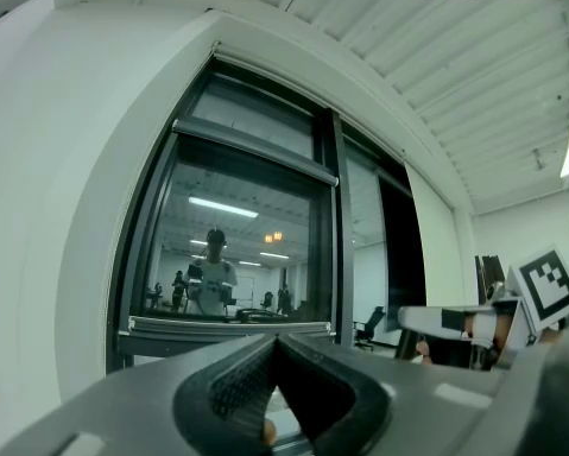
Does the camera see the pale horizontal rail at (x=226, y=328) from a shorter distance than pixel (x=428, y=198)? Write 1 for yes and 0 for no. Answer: 1
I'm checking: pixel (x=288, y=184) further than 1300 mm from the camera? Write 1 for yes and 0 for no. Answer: 0
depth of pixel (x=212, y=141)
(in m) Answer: 0.629
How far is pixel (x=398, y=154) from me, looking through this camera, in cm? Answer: 138.4
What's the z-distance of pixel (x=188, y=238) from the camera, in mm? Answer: 604
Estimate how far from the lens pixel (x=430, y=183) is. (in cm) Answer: 167.6
